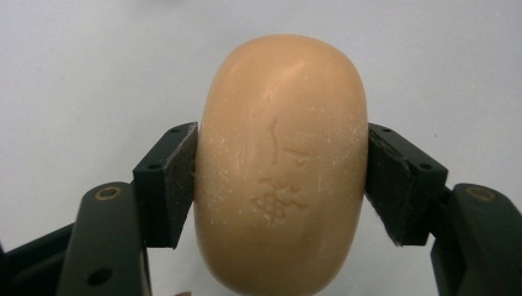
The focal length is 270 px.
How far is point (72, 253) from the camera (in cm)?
5.3
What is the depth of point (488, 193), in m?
0.070
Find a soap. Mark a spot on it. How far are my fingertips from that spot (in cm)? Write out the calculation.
Where the fingertips would meet: at (272, 136), depth ≈ 10.8 cm
Soap: at (281, 156), depth ≈ 7.8 cm
Forward = object depth − fingertip depth = 7.8 − 10.8 = -3.0 cm
Right of the fingertips ≈ 0.1 cm
Down from the fingertips ≈ 0.7 cm
Total distance = √(forward² + right² + down²) = √((-3.0)² + 0.1² + 0.7²) = 3.1 cm
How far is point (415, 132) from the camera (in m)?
0.173
